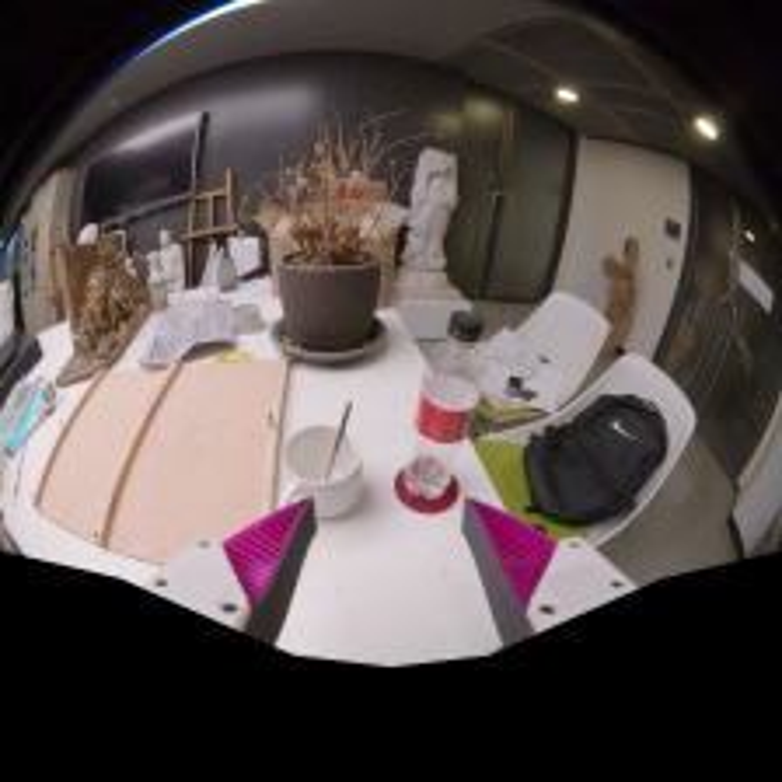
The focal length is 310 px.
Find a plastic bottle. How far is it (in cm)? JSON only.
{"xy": [448, 396], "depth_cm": 28.5}
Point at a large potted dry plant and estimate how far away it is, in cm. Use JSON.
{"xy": [329, 288], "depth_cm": 54.0}
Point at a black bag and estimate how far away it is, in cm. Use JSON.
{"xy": [591, 469], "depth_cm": 65.7}
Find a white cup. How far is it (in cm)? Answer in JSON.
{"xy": [305, 459], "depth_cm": 36.6}
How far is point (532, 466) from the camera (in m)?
0.760
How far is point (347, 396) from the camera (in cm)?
55.2
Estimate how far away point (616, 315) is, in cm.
251.3
